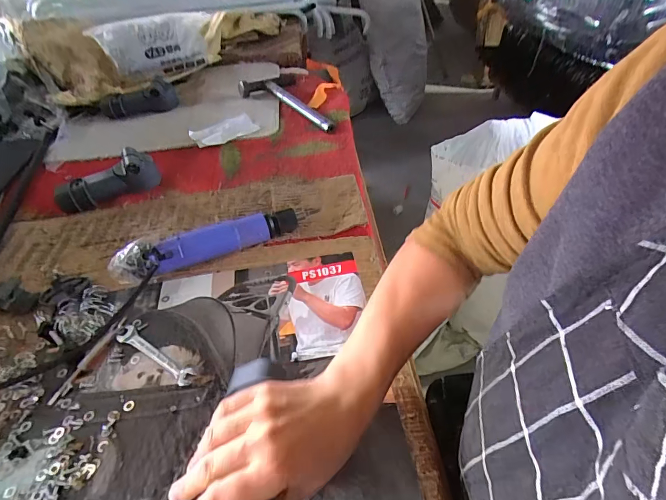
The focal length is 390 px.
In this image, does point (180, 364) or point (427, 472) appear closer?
point (427, 472)

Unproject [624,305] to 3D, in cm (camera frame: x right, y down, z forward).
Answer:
(13.4, 2.6, 17.8)

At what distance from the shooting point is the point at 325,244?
1.756ft

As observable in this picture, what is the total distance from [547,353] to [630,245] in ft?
0.226

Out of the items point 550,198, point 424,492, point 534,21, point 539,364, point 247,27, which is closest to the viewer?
point 539,364

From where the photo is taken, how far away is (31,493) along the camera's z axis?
0.332 m

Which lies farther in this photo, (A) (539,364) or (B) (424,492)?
(B) (424,492)

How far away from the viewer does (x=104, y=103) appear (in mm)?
885

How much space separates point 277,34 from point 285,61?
0.210 m

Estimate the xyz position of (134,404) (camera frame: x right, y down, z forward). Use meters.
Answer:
(-0.197, 0.154, 0.384)

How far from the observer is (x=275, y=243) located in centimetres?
54.4

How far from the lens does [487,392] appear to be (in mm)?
253

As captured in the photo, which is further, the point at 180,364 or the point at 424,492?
the point at 180,364

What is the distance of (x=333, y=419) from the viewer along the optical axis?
282mm

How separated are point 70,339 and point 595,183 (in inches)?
20.25

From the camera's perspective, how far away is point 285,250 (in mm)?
532

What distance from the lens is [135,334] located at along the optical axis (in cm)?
44.4

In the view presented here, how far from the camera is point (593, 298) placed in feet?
0.638

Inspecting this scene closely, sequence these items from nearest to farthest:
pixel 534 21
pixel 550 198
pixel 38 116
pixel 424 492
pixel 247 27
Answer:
pixel 550 198 < pixel 424 492 < pixel 38 116 < pixel 247 27 < pixel 534 21

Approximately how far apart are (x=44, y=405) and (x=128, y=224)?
28.7 cm

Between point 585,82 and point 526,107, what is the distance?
0.480 m

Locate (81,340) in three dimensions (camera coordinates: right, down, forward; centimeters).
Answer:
(-28.7, 10.3, 44.1)

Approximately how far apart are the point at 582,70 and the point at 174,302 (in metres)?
1.986
